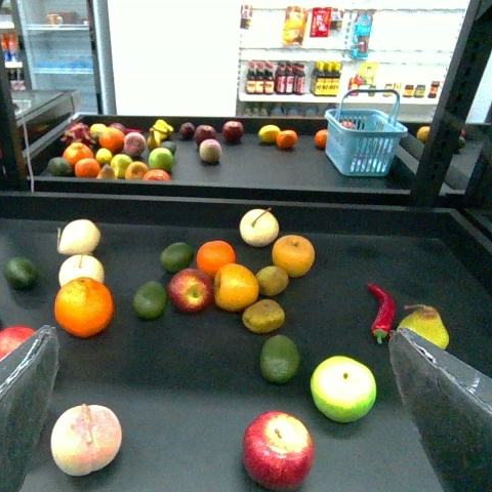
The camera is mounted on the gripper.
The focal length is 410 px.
Measured against the red apple at column 277, row 443, the pear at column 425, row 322 falls to the right in the image.
Along the camera's depth axis, the red chili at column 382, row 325 relative to the red apple at column 277, row 443 is farther.
In this photo, the way the lemon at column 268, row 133 must go, left or right, to reach the pear is right.
The green apple at column 343, row 384, when compared with the pear in the photo, sits on the left.
